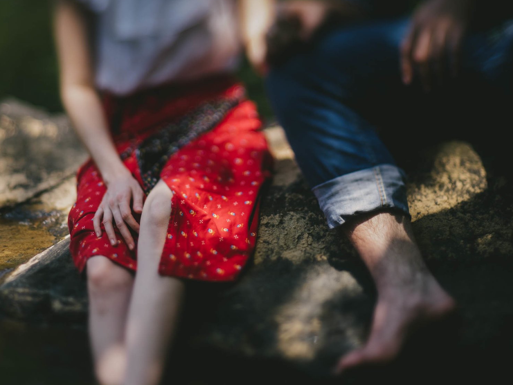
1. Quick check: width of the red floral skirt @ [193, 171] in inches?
16.0
